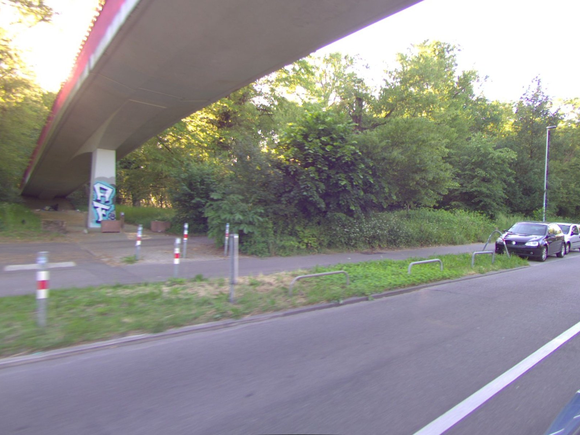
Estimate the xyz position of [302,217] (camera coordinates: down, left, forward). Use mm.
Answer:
(8, -450, 12761)

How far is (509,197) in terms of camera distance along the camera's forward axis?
1067 inches

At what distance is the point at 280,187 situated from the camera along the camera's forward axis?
12381 mm

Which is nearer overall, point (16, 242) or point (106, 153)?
point (16, 242)

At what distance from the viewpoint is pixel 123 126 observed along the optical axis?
613 inches

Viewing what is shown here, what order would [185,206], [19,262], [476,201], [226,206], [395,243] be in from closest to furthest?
[19,262] < [226,206] < [395,243] < [185,206] < [476,201]

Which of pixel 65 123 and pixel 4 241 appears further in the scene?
pixel 65 123

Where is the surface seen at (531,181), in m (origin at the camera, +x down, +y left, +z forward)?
(-2.77, -19.29, 28.15)

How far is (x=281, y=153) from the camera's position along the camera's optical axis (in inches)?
508

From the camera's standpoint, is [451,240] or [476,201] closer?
[451,240]

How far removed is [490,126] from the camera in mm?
41593

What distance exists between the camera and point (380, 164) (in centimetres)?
1533

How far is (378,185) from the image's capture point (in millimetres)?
13094

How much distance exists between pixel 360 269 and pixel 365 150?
540 cm

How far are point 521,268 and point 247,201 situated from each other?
903 cm

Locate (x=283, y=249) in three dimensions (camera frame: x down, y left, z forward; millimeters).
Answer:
(1003, 204, 11589)

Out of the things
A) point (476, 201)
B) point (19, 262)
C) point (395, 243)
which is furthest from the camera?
point (476, 201)

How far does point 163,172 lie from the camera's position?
66.0ft

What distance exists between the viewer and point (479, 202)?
26.1 meters

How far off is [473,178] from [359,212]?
1712 cm

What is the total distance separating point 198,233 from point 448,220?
43.4 ft

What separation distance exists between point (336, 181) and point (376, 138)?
1.98 metres

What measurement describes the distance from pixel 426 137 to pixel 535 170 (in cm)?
2247
